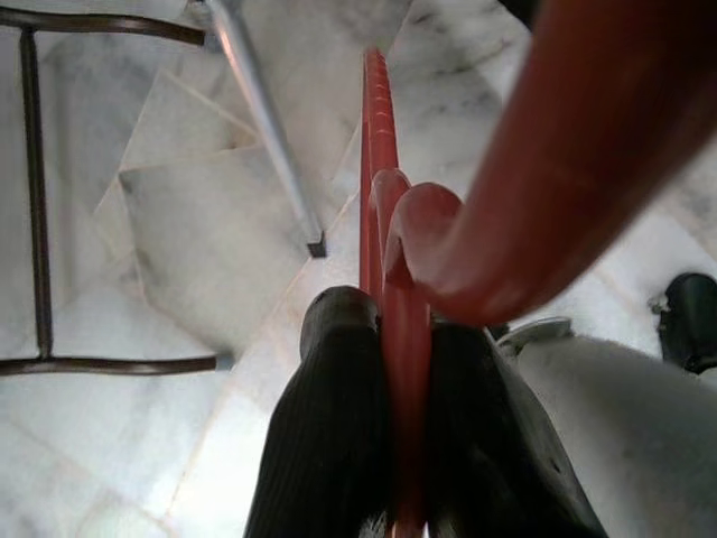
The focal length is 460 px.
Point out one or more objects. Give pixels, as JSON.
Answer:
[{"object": "red hanger", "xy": [381, 203]}]

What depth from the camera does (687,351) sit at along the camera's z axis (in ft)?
1.920

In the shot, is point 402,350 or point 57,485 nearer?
point 402,350

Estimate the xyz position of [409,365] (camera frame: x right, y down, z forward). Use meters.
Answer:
(0.007, 0.015, 0.069)

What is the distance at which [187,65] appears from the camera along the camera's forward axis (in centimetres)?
67.5

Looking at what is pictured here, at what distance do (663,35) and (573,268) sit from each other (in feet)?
0.098

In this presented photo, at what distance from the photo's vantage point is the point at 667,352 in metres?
0.601

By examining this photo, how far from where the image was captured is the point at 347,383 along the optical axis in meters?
0.062

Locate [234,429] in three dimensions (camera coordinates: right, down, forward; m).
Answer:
(-0.196, 0.245, 0.694)

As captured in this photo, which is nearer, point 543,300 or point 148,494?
point 543,300

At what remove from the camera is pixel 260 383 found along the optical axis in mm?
685

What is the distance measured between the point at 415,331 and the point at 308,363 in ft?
0.057

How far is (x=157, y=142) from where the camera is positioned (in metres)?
0.687

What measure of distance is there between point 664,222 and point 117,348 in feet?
2.666

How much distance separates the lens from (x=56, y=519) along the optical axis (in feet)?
2.424

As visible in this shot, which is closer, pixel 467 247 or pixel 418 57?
pixel 467 247

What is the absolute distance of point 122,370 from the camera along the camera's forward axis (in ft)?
1.945

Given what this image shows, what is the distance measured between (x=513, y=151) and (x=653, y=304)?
0.653 meters
